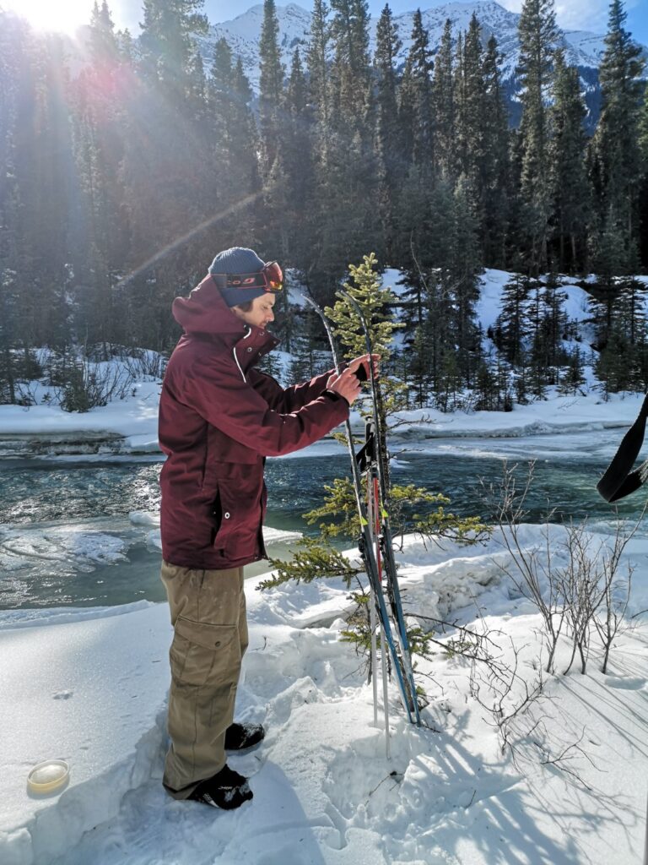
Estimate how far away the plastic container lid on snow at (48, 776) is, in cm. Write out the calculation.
Opposite edges: (26, 778), (69, 778)
Real size ≈ 17.4 cm
Size in the image = 69 − 26 = 43 px
Focal length ≈ 520 px
Distance from the camera = focal length × real size / size in the image = 520 × 17.4 / 43 = 210.4 cm
